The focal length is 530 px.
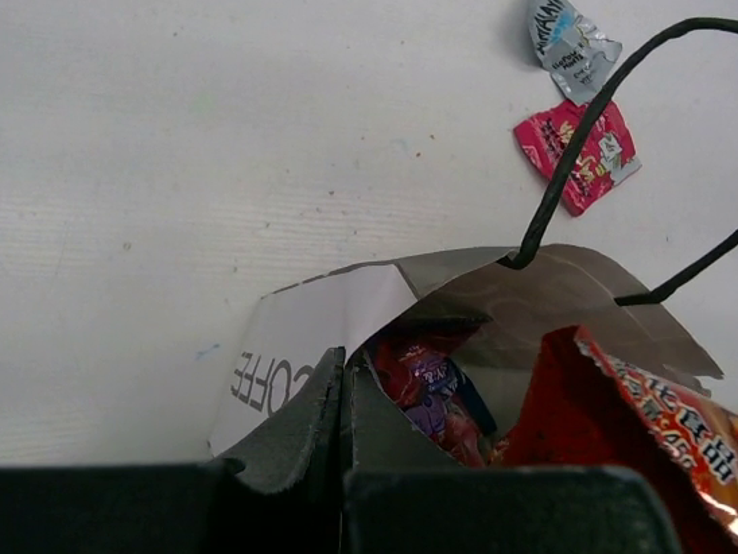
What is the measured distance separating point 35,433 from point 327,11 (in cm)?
33.2

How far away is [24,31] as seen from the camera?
0.314 meters

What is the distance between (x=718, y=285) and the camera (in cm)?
47.0

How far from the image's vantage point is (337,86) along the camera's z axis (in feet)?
1.229

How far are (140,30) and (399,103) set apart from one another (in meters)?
0.180

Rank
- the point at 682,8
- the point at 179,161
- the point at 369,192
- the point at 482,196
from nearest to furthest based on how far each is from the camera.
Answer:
1. the point at 179,161
2. the point at 369,192
3. the point at 482,196
4. the point at 682,8

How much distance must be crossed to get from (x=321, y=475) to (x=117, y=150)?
0.309 meters

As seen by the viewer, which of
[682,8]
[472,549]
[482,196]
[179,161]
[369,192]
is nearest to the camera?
[472,549]

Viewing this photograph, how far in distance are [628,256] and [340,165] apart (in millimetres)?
259

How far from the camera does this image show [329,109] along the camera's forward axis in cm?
37.1

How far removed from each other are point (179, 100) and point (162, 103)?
0.011 metres

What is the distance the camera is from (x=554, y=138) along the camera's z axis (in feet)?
1.374

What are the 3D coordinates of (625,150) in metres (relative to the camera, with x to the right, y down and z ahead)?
(0.219, -0.108, 0.441)

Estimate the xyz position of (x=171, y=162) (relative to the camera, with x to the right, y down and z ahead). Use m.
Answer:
(-0.125, -0.073, 0.333)

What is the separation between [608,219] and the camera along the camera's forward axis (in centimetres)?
43.8

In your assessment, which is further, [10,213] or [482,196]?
[482,196]

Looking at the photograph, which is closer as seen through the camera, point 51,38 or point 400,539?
point 400,539

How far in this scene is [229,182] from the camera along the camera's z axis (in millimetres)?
343

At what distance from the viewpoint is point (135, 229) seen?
32.1 cm

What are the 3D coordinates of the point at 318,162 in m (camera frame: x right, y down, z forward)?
(-0.035, -0.079, 0.364)

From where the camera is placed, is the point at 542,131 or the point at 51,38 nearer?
the point at 51,38

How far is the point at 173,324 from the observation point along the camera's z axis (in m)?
0.322

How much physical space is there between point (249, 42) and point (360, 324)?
0.285 meters
